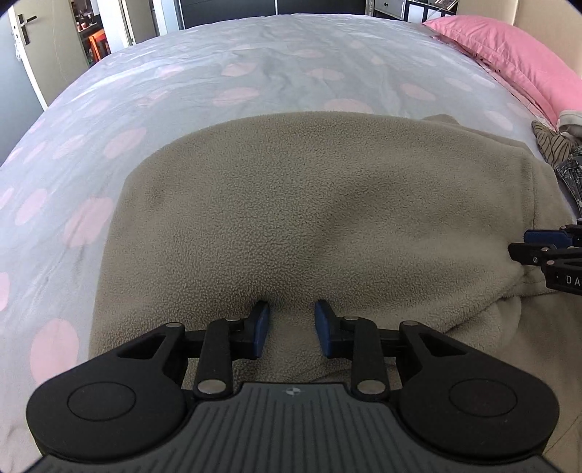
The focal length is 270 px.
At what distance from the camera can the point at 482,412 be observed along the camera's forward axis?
0.041 m

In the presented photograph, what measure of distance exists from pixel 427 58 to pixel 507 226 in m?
0.668

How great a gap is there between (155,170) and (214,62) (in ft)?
1.586

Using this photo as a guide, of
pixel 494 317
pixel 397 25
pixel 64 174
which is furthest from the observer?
pixel 397 25

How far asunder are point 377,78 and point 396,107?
0.123 m

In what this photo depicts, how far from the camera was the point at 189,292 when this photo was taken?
0.132 metres

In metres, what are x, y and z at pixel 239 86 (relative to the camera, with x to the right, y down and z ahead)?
(-0.091, -0.267, 0.405)

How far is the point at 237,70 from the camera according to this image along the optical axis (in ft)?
1.485

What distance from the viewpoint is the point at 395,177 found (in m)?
0.159

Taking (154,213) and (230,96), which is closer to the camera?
(154,213)

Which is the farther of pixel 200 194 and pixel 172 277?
pixel 200 194

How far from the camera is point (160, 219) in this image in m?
0.158

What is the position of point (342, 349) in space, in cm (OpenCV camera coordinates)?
(1.8, 4.0, 9.4)

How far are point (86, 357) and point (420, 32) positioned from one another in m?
1.386

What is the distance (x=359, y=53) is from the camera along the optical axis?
527 mm

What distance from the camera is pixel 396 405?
2.08 inches

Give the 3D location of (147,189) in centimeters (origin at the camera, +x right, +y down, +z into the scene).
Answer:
(-10.4, -3.8, 17.3)

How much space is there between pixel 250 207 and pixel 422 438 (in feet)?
0.448

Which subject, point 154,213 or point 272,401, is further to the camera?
point 154,213

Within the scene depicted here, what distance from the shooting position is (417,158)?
0.565ft

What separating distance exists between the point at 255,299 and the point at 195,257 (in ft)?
0.132

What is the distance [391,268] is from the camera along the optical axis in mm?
142

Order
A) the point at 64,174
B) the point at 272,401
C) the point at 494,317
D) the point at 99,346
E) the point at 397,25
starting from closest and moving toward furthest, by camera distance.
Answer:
the point at 272,401
the point at 99,346
the point at 494,317
the point at 64,174
the point at 397,25
